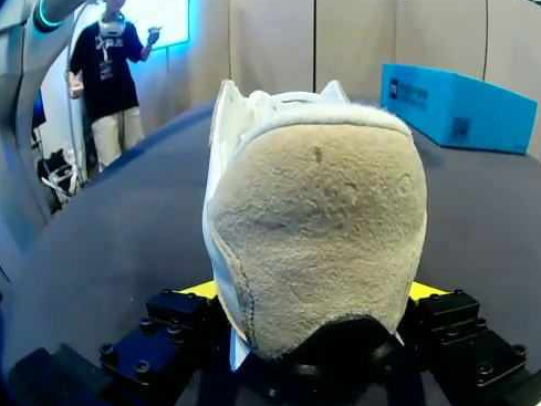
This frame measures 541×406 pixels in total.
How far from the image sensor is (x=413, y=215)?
0.179 feet

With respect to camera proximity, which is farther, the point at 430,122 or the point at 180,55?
the point at 180,55

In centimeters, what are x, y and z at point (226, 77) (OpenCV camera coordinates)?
(-41.9, -104.8, 176.7)

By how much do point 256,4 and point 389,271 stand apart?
199.9 centimetres

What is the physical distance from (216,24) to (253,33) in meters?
0.374

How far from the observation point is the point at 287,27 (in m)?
1.351

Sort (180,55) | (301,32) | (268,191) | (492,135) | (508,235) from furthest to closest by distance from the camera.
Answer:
(180,55), (301,32), (492,135), (508,235), (268,191)

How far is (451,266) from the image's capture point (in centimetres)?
13.3

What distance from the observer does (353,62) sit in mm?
1413

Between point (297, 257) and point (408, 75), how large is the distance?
1.806ft

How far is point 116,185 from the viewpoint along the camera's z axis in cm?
30.6

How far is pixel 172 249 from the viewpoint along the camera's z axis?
0.187 meters

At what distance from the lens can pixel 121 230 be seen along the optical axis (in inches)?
8.40

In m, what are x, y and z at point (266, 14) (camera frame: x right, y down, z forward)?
(-0.112, -1.407, 1.345)

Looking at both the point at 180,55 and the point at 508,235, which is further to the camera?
the point at 180,55

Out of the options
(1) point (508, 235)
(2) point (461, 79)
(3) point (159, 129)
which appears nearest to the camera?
(1) point (508, 235)

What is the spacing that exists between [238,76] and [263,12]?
0.587 m

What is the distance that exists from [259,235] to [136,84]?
2442mm

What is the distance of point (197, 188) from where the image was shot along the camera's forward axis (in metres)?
0.267

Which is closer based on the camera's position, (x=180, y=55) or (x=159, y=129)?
(x=159, y=129)

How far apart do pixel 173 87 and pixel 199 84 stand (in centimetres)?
27.2

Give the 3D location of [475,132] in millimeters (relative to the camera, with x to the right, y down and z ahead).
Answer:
(375, -134, 294)

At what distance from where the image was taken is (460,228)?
16.2cm
